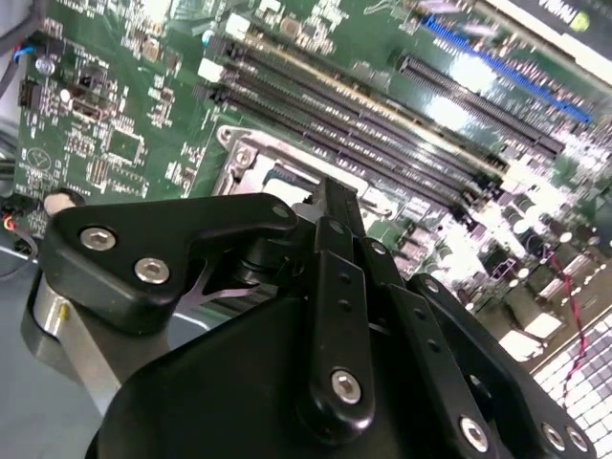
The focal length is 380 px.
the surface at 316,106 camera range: 179 millimeters
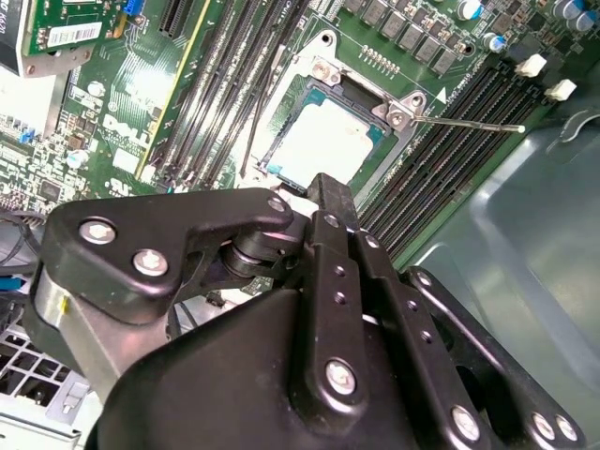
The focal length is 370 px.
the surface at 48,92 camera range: 192 millimeters
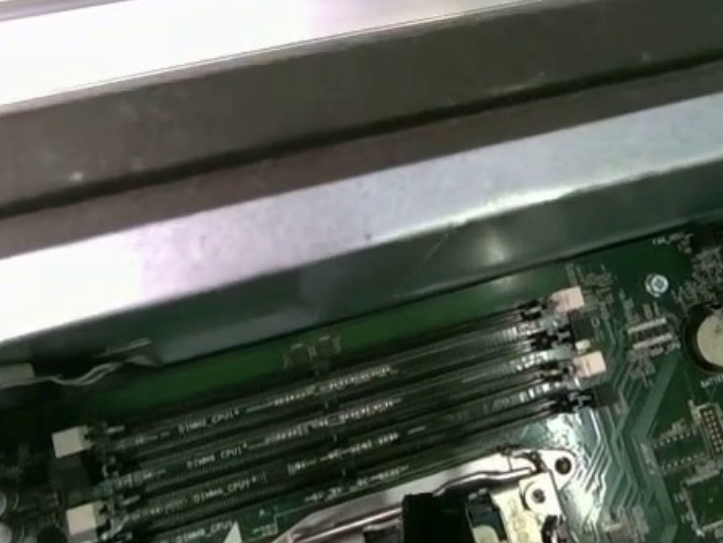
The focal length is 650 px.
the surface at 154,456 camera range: 192 millimeters
